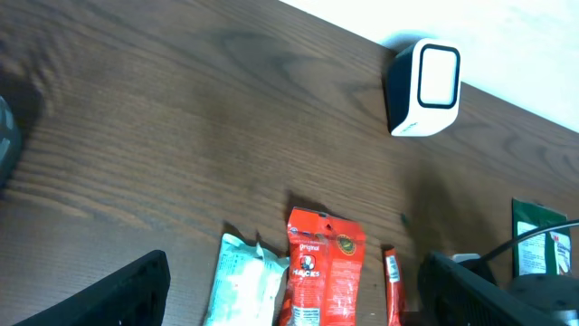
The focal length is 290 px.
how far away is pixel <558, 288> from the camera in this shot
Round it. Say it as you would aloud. Twenty-three centimetres
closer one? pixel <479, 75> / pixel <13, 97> Pixel <13, 97>
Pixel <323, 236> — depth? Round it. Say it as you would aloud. Thirty-five centimetres
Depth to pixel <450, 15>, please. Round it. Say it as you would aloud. Forty-one centimetres
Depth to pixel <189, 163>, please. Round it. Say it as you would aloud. Thirty-five centimetres
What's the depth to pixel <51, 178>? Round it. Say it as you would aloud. Thirty centimetres
